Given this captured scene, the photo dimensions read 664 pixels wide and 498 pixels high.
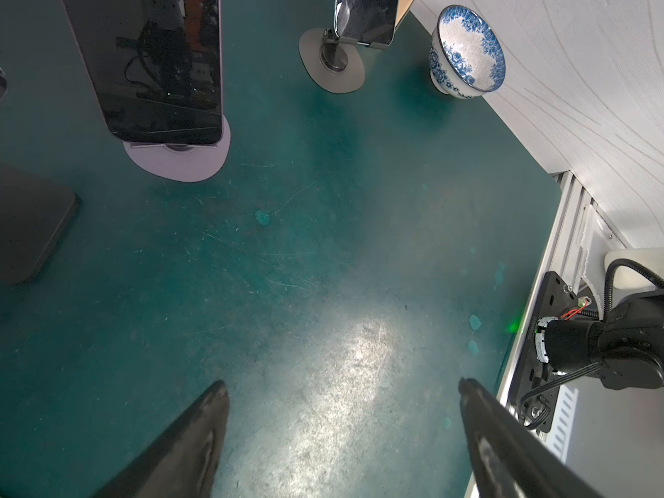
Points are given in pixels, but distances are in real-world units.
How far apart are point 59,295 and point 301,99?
0.266 metres

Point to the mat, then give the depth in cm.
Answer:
(295, 280), 27.3 cm

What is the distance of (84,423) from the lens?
8.05 inches

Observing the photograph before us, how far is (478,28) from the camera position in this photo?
1.228ft

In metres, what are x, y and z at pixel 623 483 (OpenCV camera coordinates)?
(0.410, 0.308, 0.384)

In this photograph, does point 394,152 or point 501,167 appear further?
point 501,167

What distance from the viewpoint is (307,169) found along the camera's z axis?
29.8cm

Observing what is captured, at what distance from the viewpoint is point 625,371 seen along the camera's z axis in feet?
0.852

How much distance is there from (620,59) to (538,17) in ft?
0.393

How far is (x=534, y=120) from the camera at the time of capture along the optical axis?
1.524 ft

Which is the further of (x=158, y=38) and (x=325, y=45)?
(x=325, y=45)

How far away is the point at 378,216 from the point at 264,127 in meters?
0.152

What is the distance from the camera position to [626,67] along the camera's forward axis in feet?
1.154

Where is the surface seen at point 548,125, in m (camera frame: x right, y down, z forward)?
(0.375, -0.199, 0.459)

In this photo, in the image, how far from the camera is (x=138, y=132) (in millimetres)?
195

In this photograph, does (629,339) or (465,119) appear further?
(465,119)

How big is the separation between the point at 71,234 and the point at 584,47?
61.8 cm

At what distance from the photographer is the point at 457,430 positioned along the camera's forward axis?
307 mm
